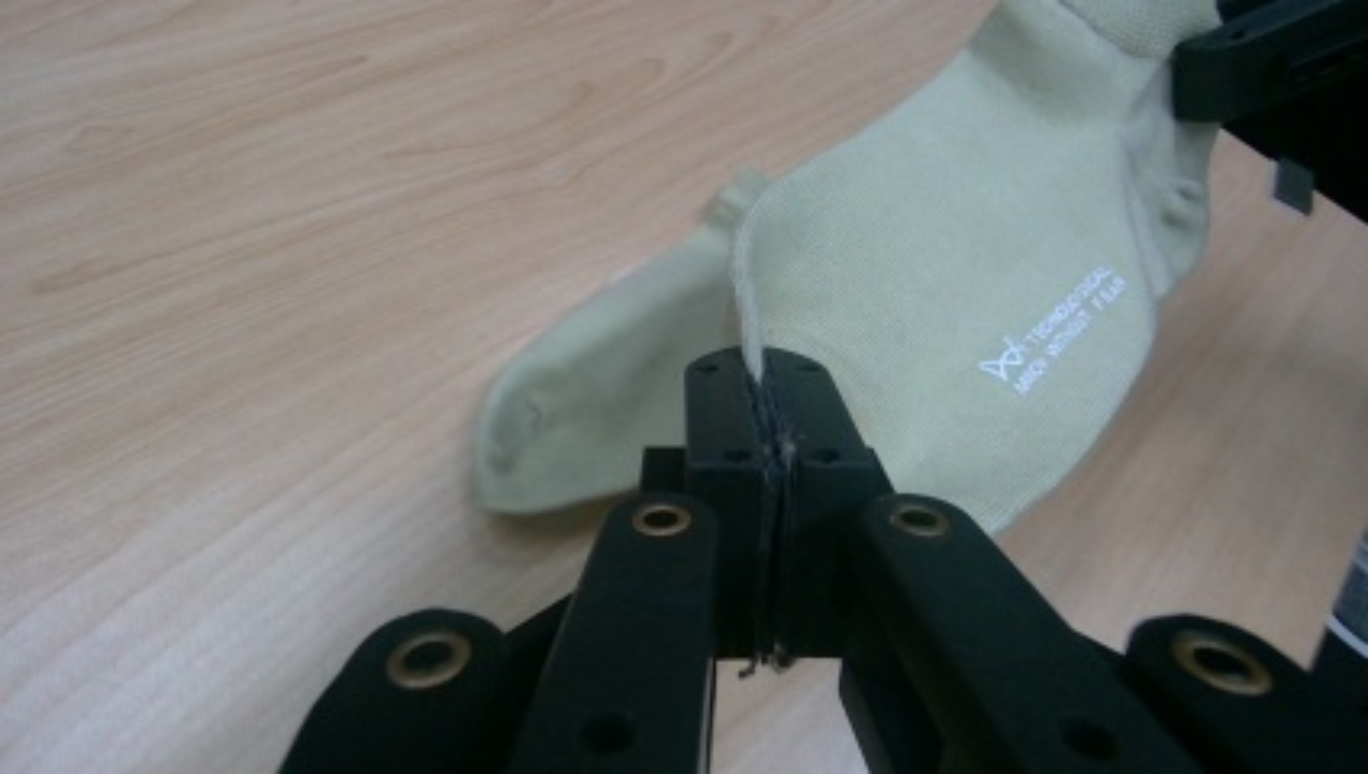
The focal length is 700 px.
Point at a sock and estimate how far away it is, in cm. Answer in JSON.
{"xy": [963, 256], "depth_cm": 13.8}
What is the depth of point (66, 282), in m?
0.216
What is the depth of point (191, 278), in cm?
22.5
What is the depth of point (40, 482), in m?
0.184
